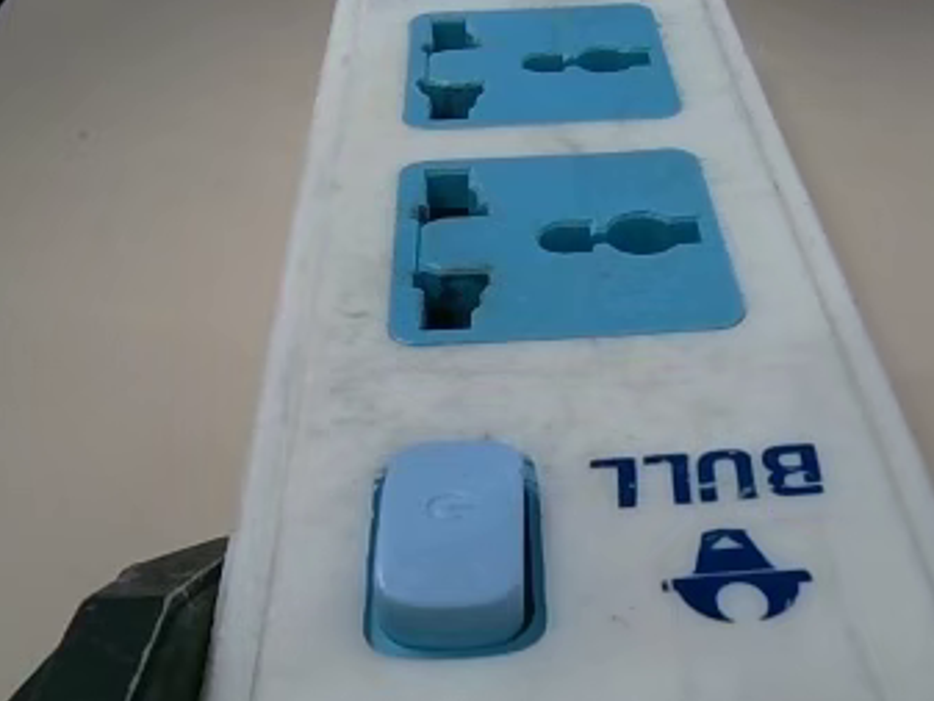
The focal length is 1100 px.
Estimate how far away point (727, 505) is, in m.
0.08
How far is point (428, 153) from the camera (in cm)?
12.0
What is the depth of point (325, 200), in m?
0.12
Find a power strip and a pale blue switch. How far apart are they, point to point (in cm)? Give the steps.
Power strip: at (608, 655), depth: about 7.1 cm
Pale blue switch: at (447, 541), depth: about 7.4 cm
Offset in the image plane: about 1.3 cm
Depth offset = 7.4 - 7.1 = 0.3 cm
Total distance = sqrt(offset in the image plane^2 + depth offset^2) = sqrt(1.3^2 + 0.3^2) = 1.3 cm
